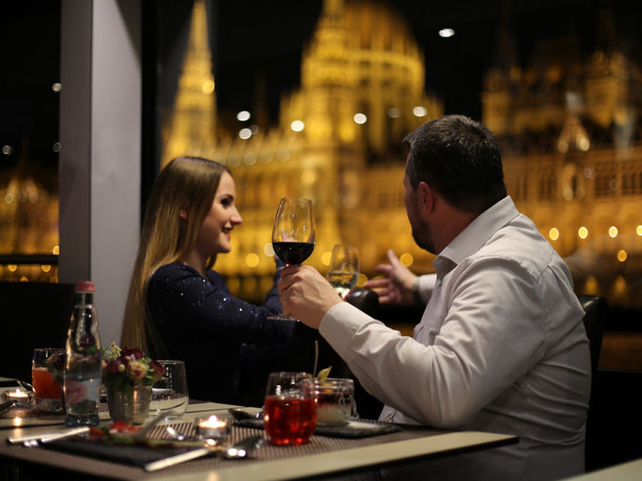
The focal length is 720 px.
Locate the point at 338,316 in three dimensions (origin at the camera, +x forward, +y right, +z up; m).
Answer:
(1.48, 0.04, -0.16)

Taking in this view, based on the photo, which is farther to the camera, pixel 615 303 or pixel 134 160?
pixel 134 160

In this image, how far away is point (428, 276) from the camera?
251 centimetres

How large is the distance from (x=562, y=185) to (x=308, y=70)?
4.34ft

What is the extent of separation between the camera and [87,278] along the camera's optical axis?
3361mm

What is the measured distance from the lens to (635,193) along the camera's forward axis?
234 cm

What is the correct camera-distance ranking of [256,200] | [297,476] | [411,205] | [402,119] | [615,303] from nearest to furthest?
[297,476], [411,205], [615,303], [402,119], [256,200]

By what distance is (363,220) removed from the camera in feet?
10.1

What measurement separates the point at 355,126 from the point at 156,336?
51.4 inches

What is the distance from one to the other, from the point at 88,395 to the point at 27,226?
289 centimetres

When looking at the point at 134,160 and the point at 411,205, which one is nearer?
the point at 411,205

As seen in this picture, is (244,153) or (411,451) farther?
(244,153)

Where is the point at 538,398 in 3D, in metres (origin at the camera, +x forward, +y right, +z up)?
(1.51, 0.46, -0.33)

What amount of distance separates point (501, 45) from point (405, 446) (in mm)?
1907

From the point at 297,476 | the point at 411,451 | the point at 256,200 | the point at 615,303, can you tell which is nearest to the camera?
the point at 297,476

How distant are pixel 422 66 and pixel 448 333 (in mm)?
1740

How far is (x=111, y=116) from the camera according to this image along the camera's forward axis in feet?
11.3

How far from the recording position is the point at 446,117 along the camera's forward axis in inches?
67.0

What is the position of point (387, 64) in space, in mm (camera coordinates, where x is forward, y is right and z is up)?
(3023, 281, 742)

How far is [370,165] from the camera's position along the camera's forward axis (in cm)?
308

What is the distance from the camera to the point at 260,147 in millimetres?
3507

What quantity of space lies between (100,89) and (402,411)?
8.41 ft

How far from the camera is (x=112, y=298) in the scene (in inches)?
136
